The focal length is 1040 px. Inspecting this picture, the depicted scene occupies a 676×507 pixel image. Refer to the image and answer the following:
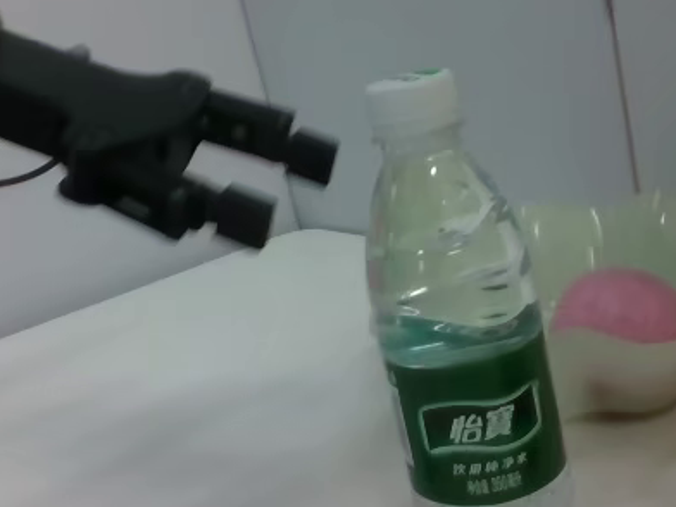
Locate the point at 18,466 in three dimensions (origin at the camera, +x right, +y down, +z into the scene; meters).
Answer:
(-0.173, 0.115, 0.570)

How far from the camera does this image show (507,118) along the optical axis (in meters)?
0.697

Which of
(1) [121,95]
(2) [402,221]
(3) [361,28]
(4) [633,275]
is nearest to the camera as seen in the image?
(2) [402,221]

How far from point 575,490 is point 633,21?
300mm

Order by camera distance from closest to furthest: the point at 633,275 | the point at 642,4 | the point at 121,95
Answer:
the point at 121,95 → the point at 633,275 → the point at 642,4

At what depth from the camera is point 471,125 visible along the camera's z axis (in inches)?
28.63

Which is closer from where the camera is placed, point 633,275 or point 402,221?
point 402,221

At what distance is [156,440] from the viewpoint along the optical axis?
0.560 meters

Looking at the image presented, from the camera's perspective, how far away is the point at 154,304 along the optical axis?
82.7cm

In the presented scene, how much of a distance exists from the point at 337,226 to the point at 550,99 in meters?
0.307

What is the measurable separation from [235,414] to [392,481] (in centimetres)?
13.7

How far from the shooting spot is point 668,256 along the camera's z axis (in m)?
0.579

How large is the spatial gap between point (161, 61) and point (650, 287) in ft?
1.793

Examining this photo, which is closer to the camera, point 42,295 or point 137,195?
point 137,195

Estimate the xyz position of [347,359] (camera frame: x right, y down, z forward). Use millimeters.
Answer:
(6, 63, 616)

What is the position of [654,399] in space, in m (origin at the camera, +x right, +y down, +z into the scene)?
(0.135, 0.062, 0.450)

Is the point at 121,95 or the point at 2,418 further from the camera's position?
the point at 2,418

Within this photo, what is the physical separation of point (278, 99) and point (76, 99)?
53.3 centimetres

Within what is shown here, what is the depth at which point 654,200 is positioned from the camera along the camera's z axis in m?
0.596

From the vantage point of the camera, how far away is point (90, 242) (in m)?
0.883

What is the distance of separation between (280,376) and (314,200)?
1.143ft

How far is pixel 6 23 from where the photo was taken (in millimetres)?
819

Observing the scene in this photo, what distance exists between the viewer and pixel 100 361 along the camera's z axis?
0.715 metres
